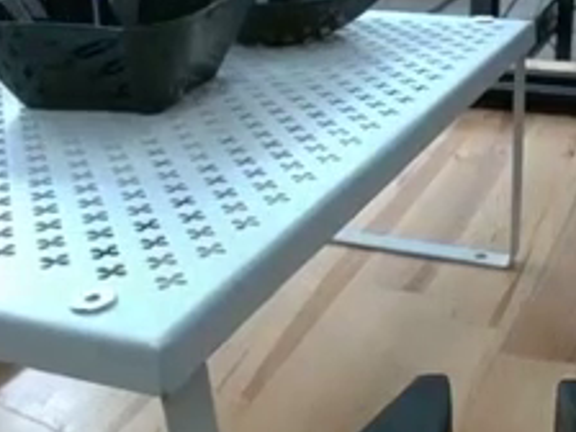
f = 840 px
[request] Calculate the distance from the spot at pixel (279, 119) to the spot at pixel (29, 52). Use centimetres. No need to be exact.
[reply] 8 cm
[request] camera to the spot at pixel (29, 52) distance pls
Use centimetres. No need to be exact.
[reply] 30 cm
[request] Which one is closer to the lens, the spot at pixel (567, 232) or the spot at pixel (194, 173), in this image?
[reply] the spot at pixel (194, 173)
[request] Which one's nearer, the spot at pixel (543, 333) or the spot at pixel (279, 119)?
[reply] the spot at pixel (279, 119)
[request] Estimate how far the spot at pixel (163, 371) lies from the spot at pixel (567, 232) in the physical scene. Use centimetres. No need to be exact.
[reply] 39 cm
[request] Say the depth of the spot at pixel (541, 423). Use centimetres. No need to be exact.
[reply] 34 cm
[request] how far between the spot at pixel (543, 333) and the spot at pixel (541, 423)
Use centimetres. No need to be exact.
[reply] 7 cm
